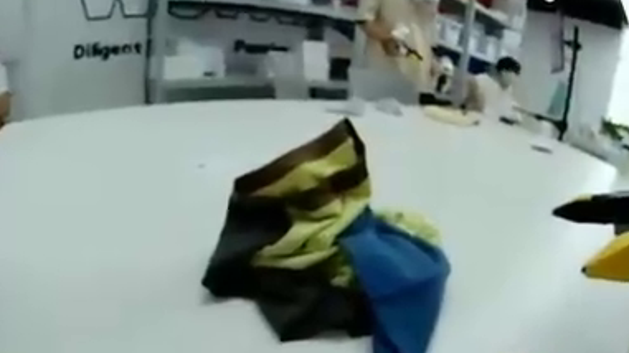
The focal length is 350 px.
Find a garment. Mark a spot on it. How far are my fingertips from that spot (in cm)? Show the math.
Where the fingertips would meet: pixel (281, 343), depth ≈ 12.4 cm
Garment: pixel (304, 249), depth ≈ 28.8 cm
Ahead = object depth − fingertip depth = 28.8 − 12.4 = 16.4 cm
Right of the fingertips ≈ 1.6 cm
Down from the fingertips ≈ -1.7 cm
Total distance = √(ahead² + right² + down²) = √(16.4² + 1.6² + (-1.7)²) = 16.6 cm
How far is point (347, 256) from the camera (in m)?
0.270
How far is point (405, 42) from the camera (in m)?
1.449
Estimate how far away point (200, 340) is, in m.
0.237
